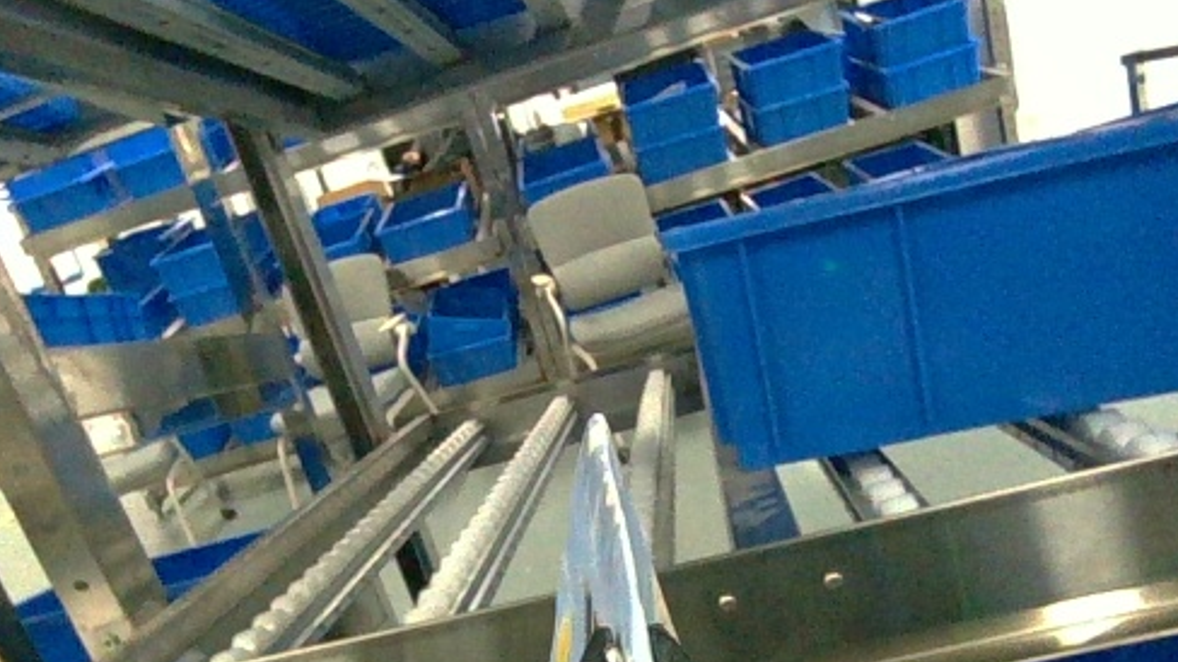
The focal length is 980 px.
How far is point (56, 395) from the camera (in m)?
0.706
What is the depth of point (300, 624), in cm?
77.6
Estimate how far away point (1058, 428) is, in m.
0.683
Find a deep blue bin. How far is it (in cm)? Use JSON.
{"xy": [959, 242], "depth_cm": 61.3}
